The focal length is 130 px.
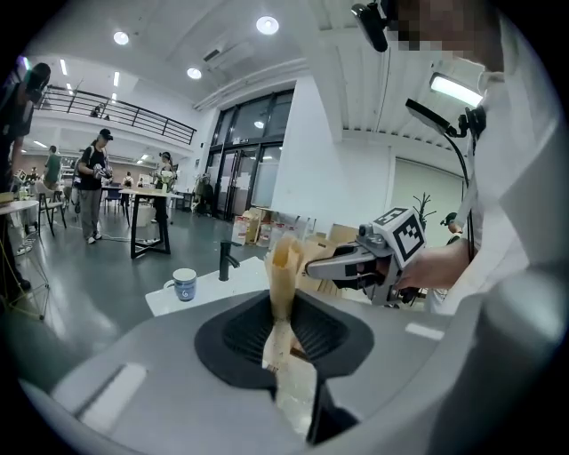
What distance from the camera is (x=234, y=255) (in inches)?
77.55

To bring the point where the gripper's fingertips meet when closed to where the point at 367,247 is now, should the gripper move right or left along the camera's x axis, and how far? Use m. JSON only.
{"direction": "right", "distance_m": 0.131}

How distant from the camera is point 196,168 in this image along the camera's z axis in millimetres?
4580

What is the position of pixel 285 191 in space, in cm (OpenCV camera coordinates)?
(11.2, -78.0, 296.8)

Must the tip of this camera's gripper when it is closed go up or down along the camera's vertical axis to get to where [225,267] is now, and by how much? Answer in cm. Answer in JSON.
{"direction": "down", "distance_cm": 12.2}

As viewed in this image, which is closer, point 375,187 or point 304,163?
point 375,187

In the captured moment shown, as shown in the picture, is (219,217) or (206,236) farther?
(219,217)

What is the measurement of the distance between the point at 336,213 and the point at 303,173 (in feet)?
3.612

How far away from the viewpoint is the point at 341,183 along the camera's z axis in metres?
2.456

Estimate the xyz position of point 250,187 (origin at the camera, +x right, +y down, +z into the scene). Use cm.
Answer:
(-88.5, -110.8, 376.9)

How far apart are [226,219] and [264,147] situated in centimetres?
255.6

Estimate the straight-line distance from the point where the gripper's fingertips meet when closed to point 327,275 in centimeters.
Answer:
10.3

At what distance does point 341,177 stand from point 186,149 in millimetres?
6095

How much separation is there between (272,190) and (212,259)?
7.918 ft

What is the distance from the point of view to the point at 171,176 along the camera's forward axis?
50.94 inches

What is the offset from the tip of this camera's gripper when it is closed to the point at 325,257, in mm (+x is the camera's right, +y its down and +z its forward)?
(65, -2, 100)

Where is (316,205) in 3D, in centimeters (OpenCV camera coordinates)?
(74.2, -42.0, 269.6)

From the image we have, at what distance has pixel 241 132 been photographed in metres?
4.010

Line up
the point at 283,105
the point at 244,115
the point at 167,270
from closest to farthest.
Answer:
1. the point at 167,270
2. the point at 283,105
3. the point at 244,115

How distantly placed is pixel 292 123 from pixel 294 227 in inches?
99.33

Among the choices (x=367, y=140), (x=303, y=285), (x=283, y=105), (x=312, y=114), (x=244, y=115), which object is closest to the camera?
(x=303, y=285)

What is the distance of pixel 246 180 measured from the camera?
391.7 centimetres

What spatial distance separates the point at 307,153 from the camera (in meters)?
2.705

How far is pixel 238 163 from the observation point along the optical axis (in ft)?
13.197

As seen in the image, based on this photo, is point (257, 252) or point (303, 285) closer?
point (303, 285)

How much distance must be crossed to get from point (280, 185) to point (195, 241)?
82.88 inches

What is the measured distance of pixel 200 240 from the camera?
7.124 ft
